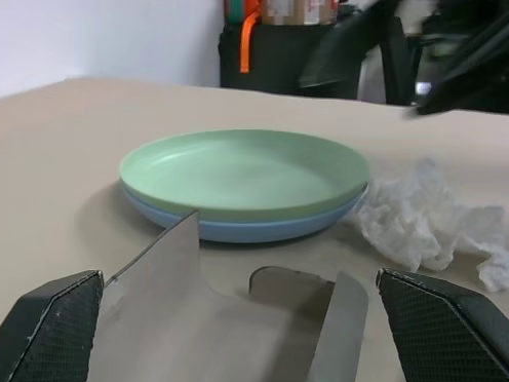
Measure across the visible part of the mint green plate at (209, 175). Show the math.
True span ≈ 18.7 cm
Endpoints: (120, 175), (368, 175)
Span in pixels = 368 − 120 = 248 px
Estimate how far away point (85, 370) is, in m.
0.089
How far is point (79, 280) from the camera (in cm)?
9.0
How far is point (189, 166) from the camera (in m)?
0.378
